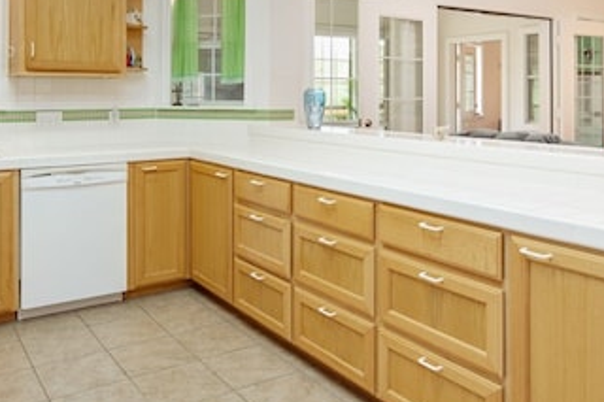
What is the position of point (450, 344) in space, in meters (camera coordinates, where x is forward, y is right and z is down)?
(2.26, 0.51, 0.49)

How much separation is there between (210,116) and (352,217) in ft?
7.23

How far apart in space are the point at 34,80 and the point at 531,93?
5435mm

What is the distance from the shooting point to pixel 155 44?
14.8ft

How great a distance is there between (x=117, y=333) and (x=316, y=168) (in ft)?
4.71

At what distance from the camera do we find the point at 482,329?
7.01 ft

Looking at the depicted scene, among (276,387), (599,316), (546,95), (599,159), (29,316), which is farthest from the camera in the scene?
(546,95)

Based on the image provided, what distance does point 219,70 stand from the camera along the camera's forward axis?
4603mm

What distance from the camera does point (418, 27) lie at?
547 centimetres

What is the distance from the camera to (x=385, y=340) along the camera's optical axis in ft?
8.40

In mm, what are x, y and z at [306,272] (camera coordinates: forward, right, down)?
(3031, 17, 337)

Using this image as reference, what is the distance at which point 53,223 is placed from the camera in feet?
11.9

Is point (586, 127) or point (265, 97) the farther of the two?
point (586, 127)

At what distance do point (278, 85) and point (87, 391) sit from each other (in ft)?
8.34

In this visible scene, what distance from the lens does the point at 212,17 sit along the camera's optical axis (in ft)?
15.0

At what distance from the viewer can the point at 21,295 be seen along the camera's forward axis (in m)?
3.56

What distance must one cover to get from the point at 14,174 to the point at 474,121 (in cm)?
673

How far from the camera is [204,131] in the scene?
15.1 feet

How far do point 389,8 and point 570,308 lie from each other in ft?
12.7

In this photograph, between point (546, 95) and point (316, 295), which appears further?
point (546, 95)

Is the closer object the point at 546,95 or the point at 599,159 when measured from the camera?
the point at 599,159

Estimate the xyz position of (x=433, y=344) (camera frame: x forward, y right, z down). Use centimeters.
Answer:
(234, 47, 51)

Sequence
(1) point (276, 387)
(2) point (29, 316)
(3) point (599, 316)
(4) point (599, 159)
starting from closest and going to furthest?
(3) point (599, 316), (4) point (599, 159), (1) point (276, 387), (2) point (29, 316)
